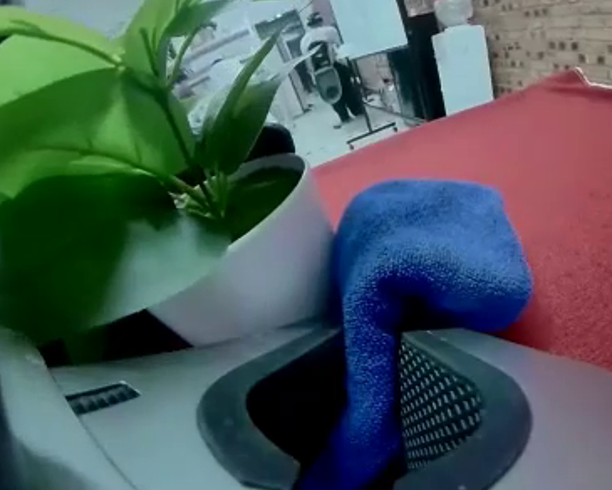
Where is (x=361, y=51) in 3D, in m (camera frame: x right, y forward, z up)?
(0.414, 1.752, 1.667)

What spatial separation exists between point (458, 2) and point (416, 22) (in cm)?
66.5

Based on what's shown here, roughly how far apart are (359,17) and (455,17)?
2.466 feet

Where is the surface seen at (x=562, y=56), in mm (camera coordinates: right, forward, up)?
(1420, 700, 1018)

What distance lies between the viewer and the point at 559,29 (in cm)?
61.6

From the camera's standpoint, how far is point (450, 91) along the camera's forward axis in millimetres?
1540

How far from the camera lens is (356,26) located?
1562 mm

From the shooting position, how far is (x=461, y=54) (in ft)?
4.116

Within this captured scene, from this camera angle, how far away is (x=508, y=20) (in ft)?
2.994

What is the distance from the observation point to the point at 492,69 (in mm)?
1341

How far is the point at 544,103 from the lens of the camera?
19.3cm

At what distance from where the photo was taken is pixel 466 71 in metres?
1.323

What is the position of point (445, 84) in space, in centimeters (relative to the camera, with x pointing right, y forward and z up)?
(107.9, 154.4, 126.3)

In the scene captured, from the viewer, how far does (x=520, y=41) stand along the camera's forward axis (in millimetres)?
925
